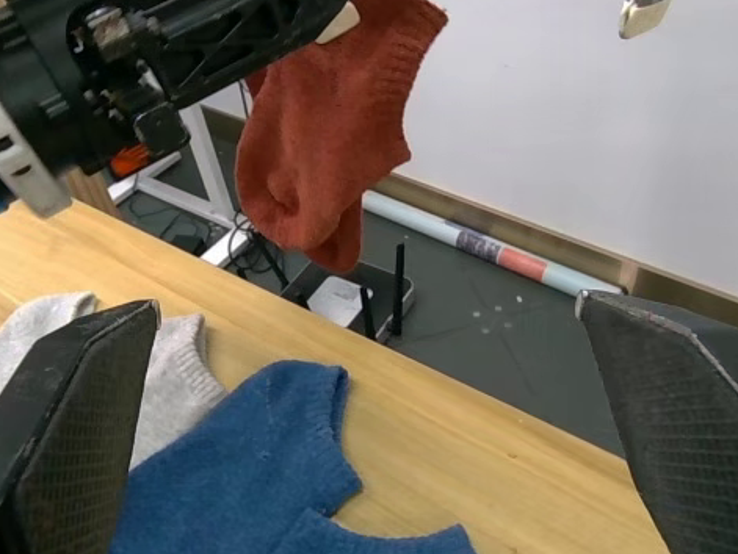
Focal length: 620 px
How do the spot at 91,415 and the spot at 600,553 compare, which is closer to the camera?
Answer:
spot at 91,415
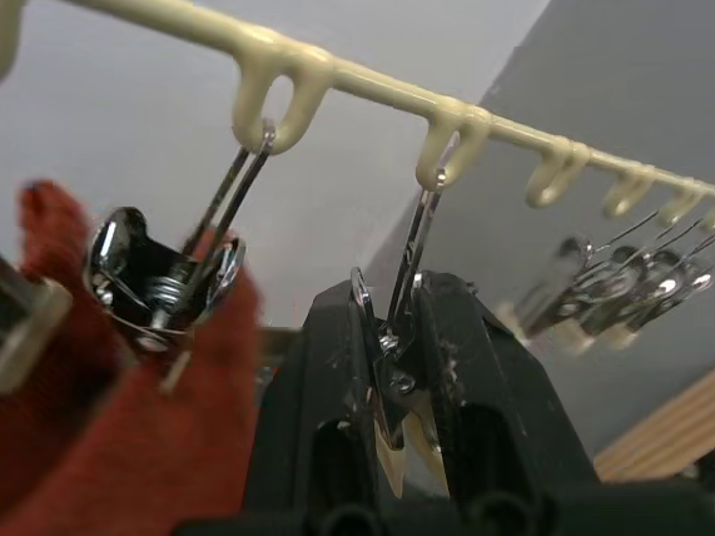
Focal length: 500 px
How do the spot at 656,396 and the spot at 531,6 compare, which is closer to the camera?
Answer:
spot at 656,396
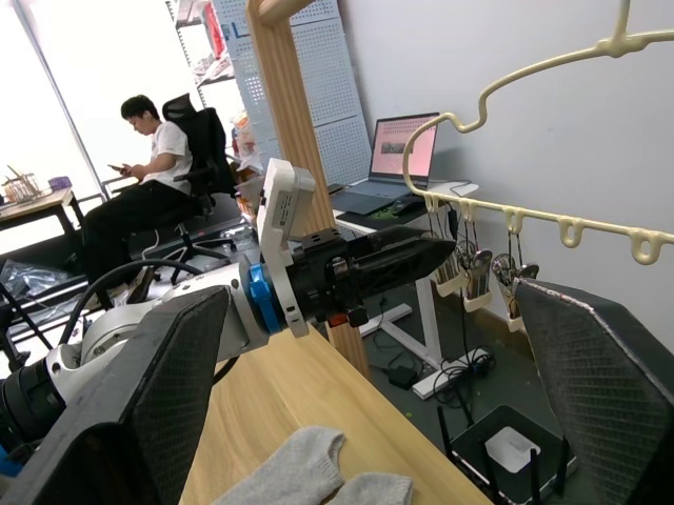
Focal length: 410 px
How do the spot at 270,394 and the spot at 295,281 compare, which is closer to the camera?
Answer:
spot at 295,281
